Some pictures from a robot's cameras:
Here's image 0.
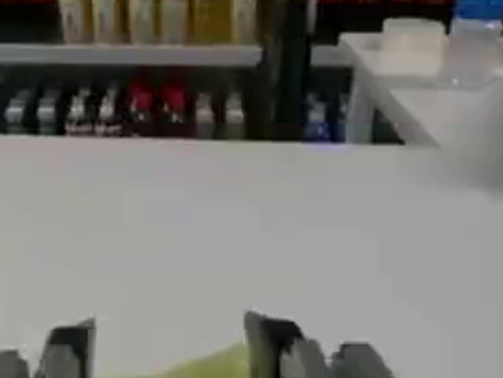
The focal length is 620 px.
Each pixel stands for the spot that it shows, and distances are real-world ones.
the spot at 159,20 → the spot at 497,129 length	792 millimetres
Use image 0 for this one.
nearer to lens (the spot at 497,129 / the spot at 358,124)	the spot at 497,129
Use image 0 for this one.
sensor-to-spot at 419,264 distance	461 millimetres
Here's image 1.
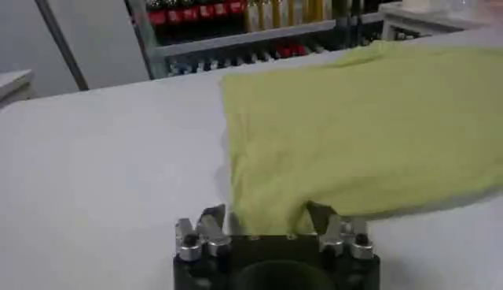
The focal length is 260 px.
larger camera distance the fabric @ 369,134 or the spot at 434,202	the fabric @ 369,134
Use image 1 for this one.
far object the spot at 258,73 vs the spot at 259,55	the spot at 259,55
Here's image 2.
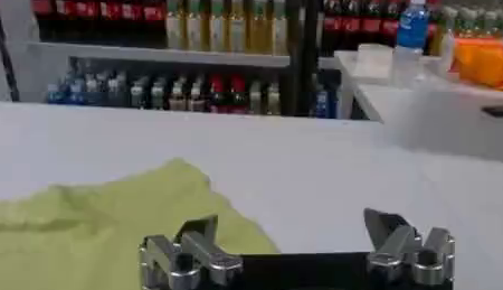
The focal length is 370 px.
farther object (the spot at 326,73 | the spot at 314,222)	the spot at 326,73
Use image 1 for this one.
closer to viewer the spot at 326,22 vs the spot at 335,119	the spot at 335,119
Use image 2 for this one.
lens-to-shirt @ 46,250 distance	339 millimetres
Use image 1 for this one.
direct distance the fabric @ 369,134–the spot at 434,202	114 millimetres
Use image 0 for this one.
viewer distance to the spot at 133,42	1316 millimetres
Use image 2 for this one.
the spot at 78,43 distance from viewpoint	1296 millimetres
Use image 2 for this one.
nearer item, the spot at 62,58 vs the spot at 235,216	the spot at 235,216
